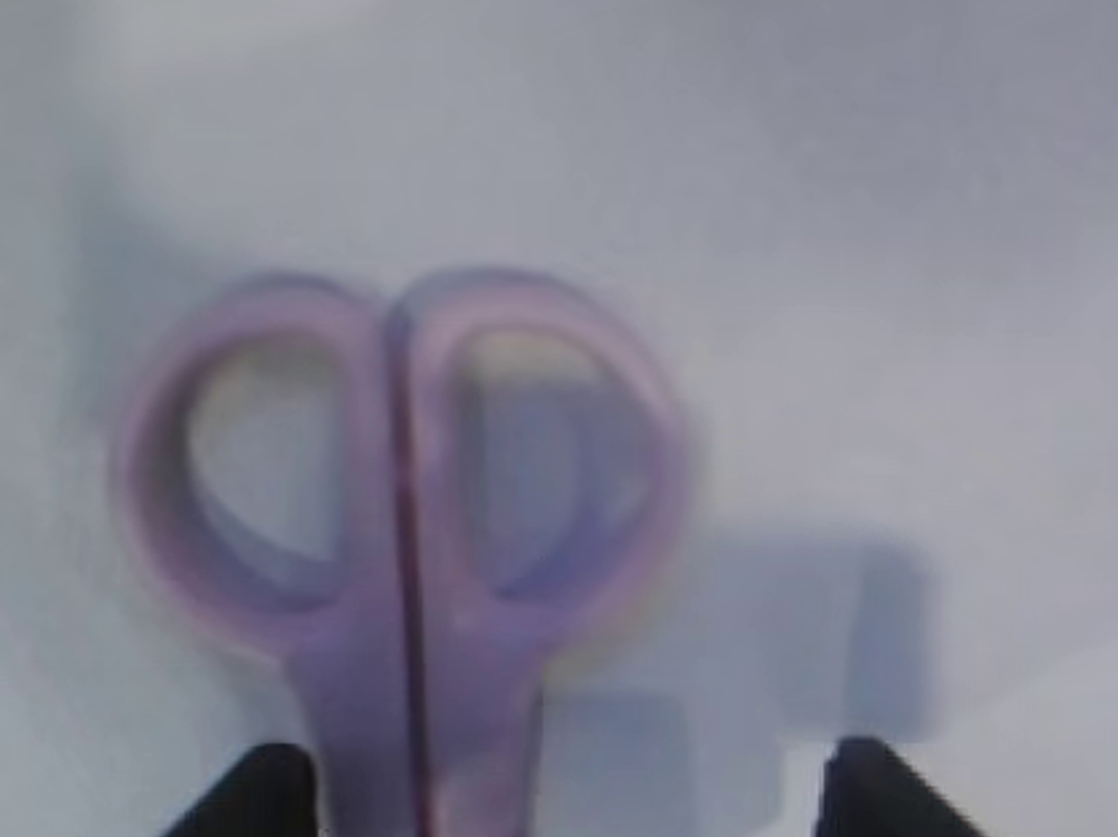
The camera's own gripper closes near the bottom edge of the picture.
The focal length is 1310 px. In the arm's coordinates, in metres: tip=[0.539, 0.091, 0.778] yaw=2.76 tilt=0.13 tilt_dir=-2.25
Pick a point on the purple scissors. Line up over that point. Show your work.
Purple scissors: at (415, 669)
Where the gripper would land: (562, 785)
Error right in the picture ≈ -0.015 m
Error up in the picture ≈ 0.015 m
Picture right, in the arm's axes = (cos(yaw), sin(yaw)) = (cos(2.76), sin(2.76)) = (-0.928, 0.372)
Picture up, in the arm's axes = (-sin(yaw), cos(yaw)) = (-0.372, -0.928)
Move = error right * picture right + error up * picture up = -0.015 * (-0.928, 0.372) + 0.015 * (-0.372, -0.928) = (0.008, -0.019) m
Target = tip + move = (0.539, 0.091) + (0.008, -0.019) = (0.547, 0.072) m
Length of the move = sqrt(0.008^2 + (-0.019)^2) = 0.021 m
Already lined up (within 0.02 m)? 0.021 >= 0.02, so no
